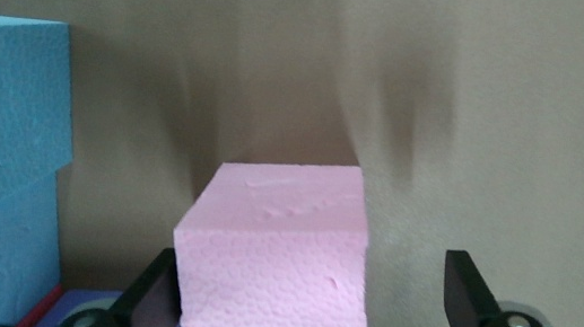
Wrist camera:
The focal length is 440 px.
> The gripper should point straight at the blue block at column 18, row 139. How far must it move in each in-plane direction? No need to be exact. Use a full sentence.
The planar move that aligns the end effector with the blue block at column 18, row 139 is 0.10 meters to the left and 0.05 meters up.
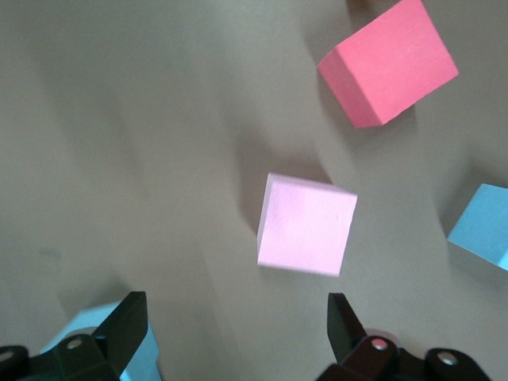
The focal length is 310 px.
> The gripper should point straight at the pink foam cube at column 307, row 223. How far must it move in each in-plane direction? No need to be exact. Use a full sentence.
The planar move that aligns the end effector with the pink foam cube at column 307, row 223 is 0.05 meters to the right and 0.04 meters up.
